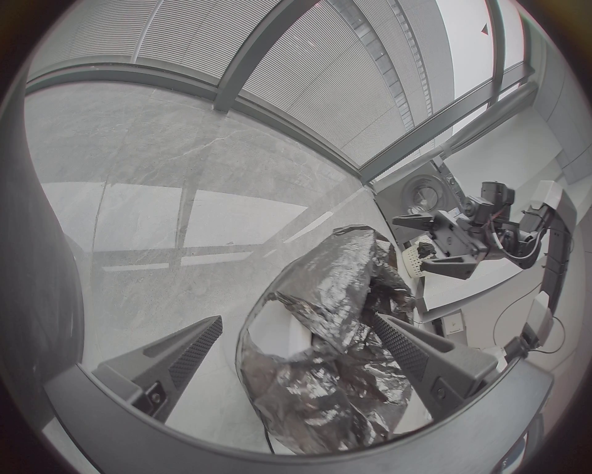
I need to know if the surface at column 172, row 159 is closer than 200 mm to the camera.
No.
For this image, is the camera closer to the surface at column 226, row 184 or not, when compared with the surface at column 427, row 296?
Yes.
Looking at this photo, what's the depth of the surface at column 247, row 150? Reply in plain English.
About 502 mm.
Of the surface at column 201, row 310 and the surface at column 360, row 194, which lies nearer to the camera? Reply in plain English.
Closer: the surface at column 201, row 310
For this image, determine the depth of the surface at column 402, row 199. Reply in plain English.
Somewhere near 1389 mm.
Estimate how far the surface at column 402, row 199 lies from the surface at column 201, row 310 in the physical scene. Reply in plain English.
Roughly 1754 mm in a straight line.
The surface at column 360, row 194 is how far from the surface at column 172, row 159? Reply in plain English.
They're about 1334 mm apart.
